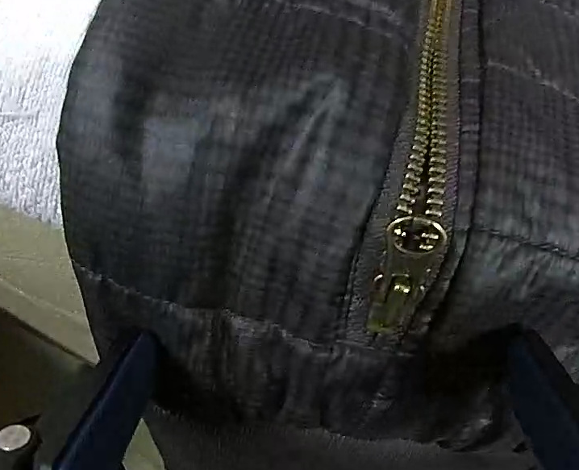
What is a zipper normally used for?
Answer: It is used to fasten and unfasten openings in things like clothing and bags.
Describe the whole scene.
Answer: A dark, stitched padded garment fills most of the view, with a gold-toned metal zipper running down its right side. Two dark gripper fingers reach in from the lower corners. At the left edge there is a white textured cloth and a beige surface below it.
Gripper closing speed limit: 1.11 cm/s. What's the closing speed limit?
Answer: 1.11 cm/s
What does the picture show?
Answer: A close-up of a dark, shiny padded garment with a brass-coloured zipper, seen between two gripper fingers.
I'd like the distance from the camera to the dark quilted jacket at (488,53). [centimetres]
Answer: 11.4
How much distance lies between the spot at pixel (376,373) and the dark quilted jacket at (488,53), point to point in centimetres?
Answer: 8.4
